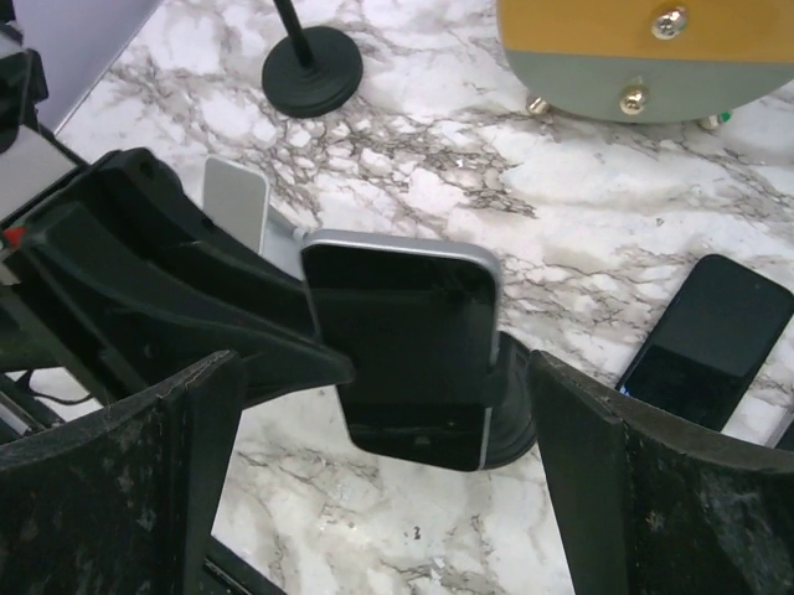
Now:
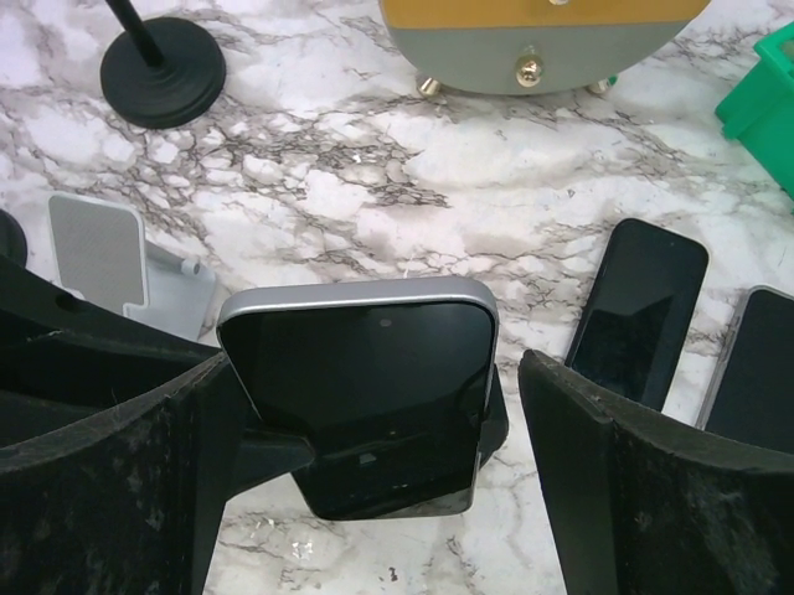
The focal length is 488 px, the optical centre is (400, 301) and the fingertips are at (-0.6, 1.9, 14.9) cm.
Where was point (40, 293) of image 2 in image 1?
[192, 213]
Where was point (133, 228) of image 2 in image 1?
[262, 190]
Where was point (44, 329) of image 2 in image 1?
[191, 238]
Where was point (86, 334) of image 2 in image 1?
[215, 248]
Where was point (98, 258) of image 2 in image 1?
[231, 211]
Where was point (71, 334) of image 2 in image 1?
[207, 245]
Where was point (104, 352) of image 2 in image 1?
[224, 263]
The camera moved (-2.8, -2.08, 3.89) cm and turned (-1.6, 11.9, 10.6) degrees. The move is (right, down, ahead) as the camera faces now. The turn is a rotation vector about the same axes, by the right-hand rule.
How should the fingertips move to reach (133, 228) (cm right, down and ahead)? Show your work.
Match in image 1: (262, 190)
Lens distortion: small
Without the rotation = (262, 190) rotated by (1.6, -11.9, -10.6) degrees = (121, 205)
Parallax in y = 205 − 228 = -23 px
Pixels from centre = 205 − 301 = -96 px
Depth = (focal length × move down − pixels from centre × move ahead) ÷ parallax = (488 × (-2.08) − (-96) × 3.89) ÷ (-23) = (-1015.04 − (-373.44)) ÷ (-23) = -641.6 ÷ (-23) = 27.9 cm
Right of the camera ≈ -15.5 cm
Down from the camera ≈ -4.2 cm
From the fingertips = (right, down, depth) − fingertips = (-15.5, -4.2, 27.9) − (-0.6, 1.9, 14.9) = (-14.9, -6.1, 13.0) cm
Between the fingers? no
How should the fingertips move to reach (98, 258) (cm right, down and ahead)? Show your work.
Match in image 1: (231, 211)
Lens distortion: small
Without the rotation = (231, 211) rotated by (1.6, -11.9, -10.6) degrees = (89, 233)
Parallax in y = 233 − 258 = -25 px
Pixels from centre = 233 − 301 = -68 px
Depth = (focal length × move down − pixels from centre × move ahead) ÷ parallax = (488 × (-2.08) − (-68) × 3.89) ÷ (-25) = (-1015.04 − (-264.52)) ÷ (-25) = -750.52 ÷ (-25) = 30.0 cm
Right of the camera ≈ -18.9 cm
Down from the camera ≈ -2.7 cm
From the fingertips = (right, down, depth) − fingertips = (-18.9, -2.7, 30.0) − (-0.6, 1.9, 14.9) = (-18.3, -4.6, 15.1) cm
Between the fingers? no
